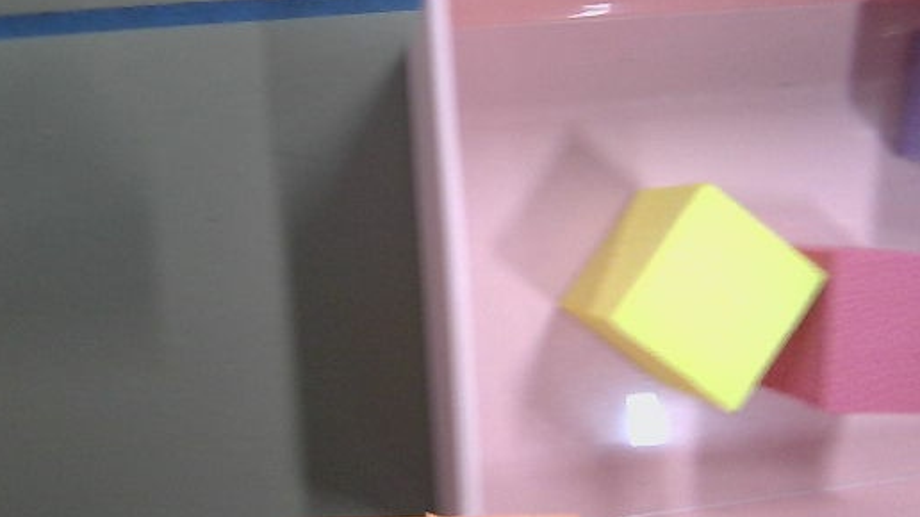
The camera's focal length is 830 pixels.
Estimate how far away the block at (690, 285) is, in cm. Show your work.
Actual size ≈ 7.9 cm
Opposite edges: (612, 230), (780, 349)
Apparent size = √((780 − 612)² + (349 − 230)²) = 206 px
Depth = focal length × actual size / apparent size = 830 × 7.9 / 206 = 31.8 cm
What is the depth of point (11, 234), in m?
0.339
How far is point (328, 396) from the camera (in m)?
0.351
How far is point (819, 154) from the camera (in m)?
0.382
